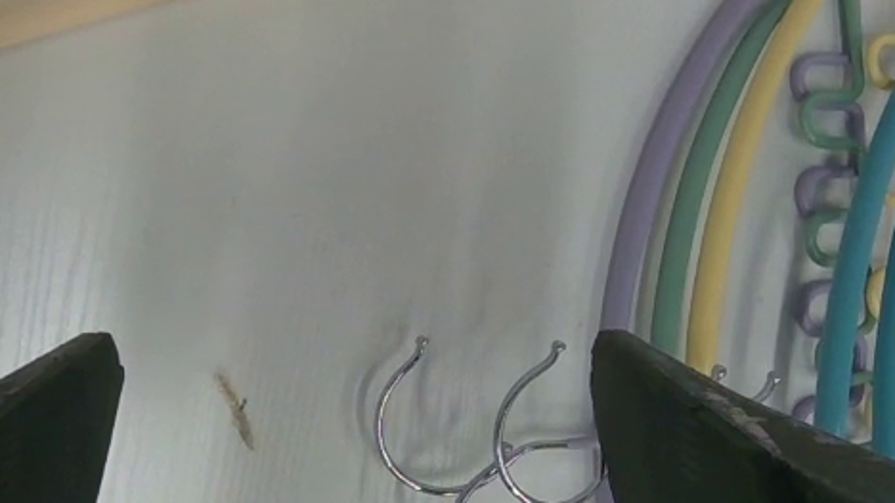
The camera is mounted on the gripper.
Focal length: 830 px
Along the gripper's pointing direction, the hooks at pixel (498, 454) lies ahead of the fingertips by 0.05 metres.
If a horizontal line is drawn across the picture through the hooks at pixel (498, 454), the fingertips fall above it.
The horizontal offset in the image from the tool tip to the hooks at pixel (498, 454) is 0.05 metres right.
